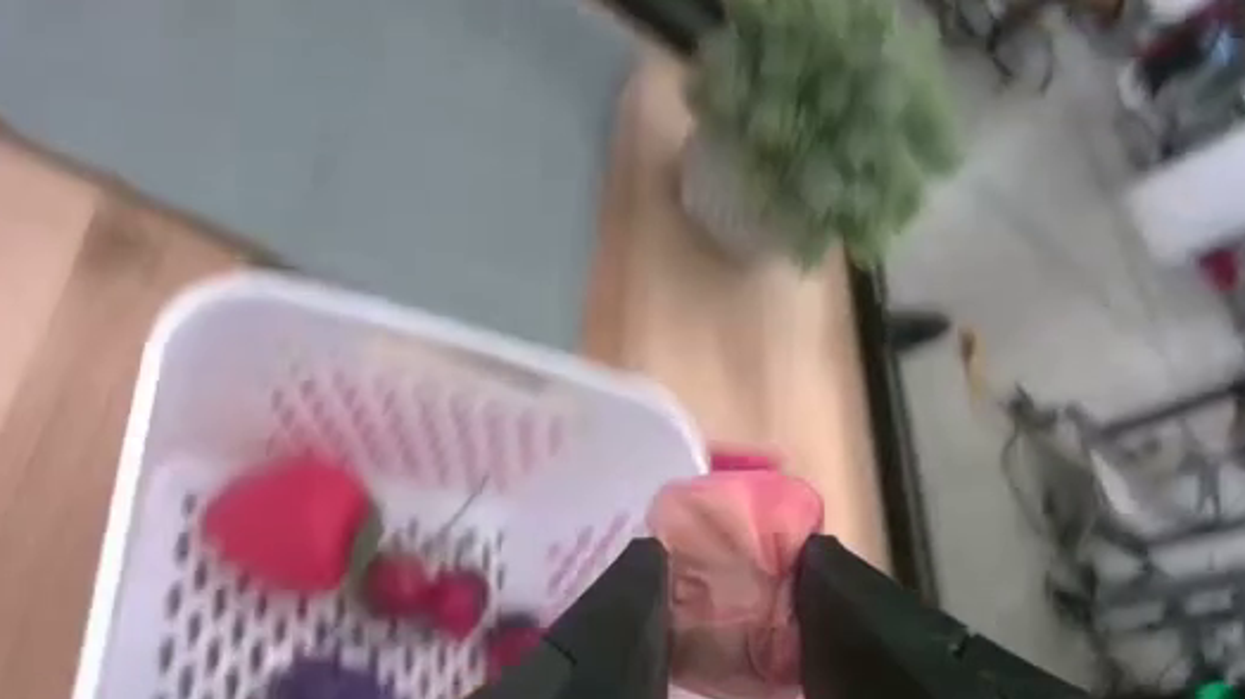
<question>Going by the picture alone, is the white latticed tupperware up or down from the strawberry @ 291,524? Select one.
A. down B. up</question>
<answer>B.</answer>
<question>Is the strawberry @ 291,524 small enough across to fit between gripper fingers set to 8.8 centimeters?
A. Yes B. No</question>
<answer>A.</answer>
